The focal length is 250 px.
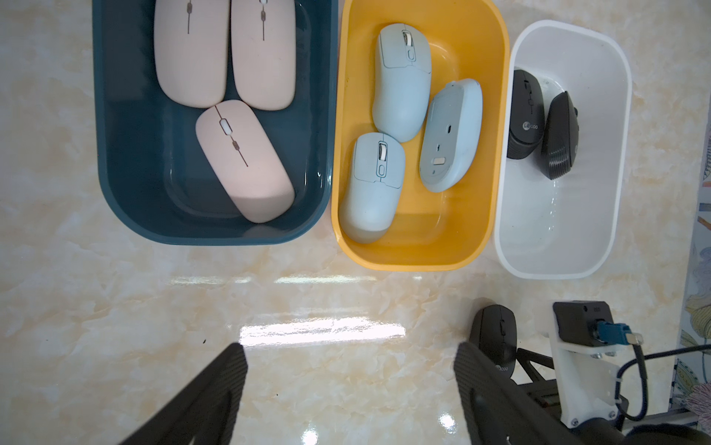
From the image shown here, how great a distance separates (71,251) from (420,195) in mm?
347

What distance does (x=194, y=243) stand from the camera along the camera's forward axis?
0.188 meters

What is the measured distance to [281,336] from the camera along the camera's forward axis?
27.4 cm

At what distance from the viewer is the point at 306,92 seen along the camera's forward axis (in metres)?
0.258

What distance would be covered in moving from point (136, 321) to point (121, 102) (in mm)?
188

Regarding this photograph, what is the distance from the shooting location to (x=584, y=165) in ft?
1.025

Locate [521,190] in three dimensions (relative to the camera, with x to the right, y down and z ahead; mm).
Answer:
(223, -33, 329)

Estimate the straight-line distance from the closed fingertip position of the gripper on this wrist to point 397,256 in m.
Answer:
0.163

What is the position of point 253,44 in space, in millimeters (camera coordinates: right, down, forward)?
(-89, -145, 223)

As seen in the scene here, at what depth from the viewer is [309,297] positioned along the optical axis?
278mm

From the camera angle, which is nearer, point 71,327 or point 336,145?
point 336,145

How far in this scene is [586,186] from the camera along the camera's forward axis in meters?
0.309

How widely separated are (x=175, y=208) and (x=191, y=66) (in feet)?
0.390

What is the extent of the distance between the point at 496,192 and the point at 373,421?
0.947 feet

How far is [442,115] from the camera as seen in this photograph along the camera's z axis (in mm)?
260

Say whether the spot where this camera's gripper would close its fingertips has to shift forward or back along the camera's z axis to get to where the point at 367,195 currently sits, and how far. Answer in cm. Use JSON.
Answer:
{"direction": "forward", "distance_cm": 15.0}

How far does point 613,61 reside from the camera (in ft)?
0.905

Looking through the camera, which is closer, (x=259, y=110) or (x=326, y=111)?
(x=326, y=111)

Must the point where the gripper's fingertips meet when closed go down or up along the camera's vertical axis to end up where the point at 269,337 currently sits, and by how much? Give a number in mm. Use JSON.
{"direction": "down", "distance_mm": 72}

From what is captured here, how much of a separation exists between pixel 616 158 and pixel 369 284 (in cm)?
31.1

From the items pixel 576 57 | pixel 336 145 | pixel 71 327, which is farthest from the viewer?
pixel 576 57

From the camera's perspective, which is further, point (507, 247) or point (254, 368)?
point (507, 247)

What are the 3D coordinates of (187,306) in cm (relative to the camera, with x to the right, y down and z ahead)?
(-16.7, 8.4, 25.1)

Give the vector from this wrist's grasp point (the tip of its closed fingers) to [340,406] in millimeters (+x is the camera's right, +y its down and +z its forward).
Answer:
(-14, 159, 200)

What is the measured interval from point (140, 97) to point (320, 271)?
0.217 m

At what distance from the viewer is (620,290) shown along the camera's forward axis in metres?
0.385

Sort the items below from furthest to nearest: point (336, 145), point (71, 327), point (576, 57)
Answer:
point (576, 57) → point (71, 327) → point (336, 145)
